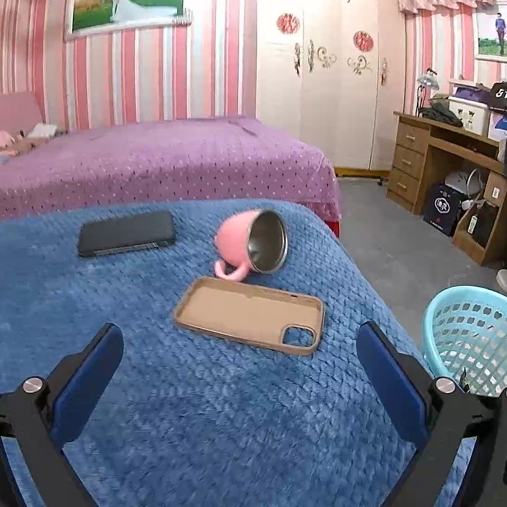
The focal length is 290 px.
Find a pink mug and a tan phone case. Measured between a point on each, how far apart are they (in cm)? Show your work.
Pink mug: at (265, 238), depth ≈ 38.7 cm
Tan phone case: at (239, 311), depth ≈ 29.7 cm
Gap in the image plane ≈ 8.7 cm
Depth gap = 38.7 − 29.7 = 9.0 cm
Straight-line distance = √(gap in the image plane² + depth gap²) = √(8.7² + 9.0²) = 12.5 cm
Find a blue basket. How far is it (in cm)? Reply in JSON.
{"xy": [468, 326], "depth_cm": 33.3}
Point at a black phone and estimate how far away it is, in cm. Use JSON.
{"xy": [146, 230], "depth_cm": 42.1}
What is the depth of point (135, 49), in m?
2.220
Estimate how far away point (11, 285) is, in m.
0.311
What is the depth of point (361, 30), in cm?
191.7
